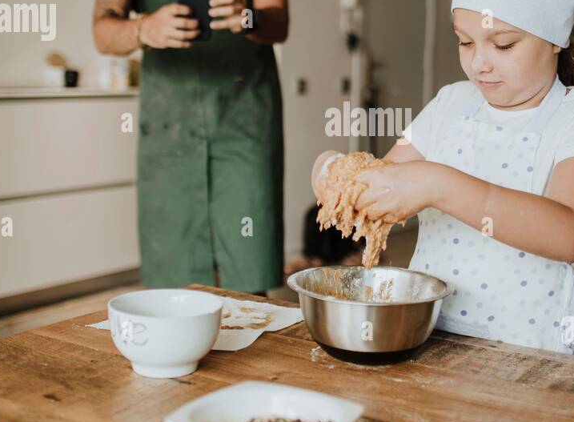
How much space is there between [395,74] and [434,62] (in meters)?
0.64

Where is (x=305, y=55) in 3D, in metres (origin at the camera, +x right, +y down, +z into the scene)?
(0.11, -0.96, 5.31)

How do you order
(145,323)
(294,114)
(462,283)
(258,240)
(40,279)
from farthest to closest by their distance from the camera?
1. (294,114)
2. (40,279)
3. (258,240)
4. (462,283)
5. (145,323)

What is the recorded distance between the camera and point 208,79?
2438 millimetres

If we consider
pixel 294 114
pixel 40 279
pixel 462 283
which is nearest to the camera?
pixel 462 283

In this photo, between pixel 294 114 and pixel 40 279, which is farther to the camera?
pixel 294 114

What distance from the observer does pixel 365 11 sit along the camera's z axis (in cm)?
588

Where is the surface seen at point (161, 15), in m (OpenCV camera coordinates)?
(-0.32, -0.49, 2.20)

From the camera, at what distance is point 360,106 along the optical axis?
5.94 metres

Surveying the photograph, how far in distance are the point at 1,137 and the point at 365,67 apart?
2.80m

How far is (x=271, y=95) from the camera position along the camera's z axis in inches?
98.5

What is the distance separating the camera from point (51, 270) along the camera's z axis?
4.17m

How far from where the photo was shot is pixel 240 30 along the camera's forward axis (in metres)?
2.26

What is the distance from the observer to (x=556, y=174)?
1.31m

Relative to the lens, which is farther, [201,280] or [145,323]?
[201,280]

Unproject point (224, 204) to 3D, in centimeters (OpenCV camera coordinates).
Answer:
(-17, -2, 241)

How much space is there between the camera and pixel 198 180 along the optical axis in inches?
95.4

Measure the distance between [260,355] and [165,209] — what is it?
4.27ft

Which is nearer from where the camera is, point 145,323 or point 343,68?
point 145,323

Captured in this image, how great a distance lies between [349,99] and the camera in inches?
229

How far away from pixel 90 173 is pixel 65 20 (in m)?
1.09

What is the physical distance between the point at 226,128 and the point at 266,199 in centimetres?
23

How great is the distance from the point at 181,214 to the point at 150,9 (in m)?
0.60
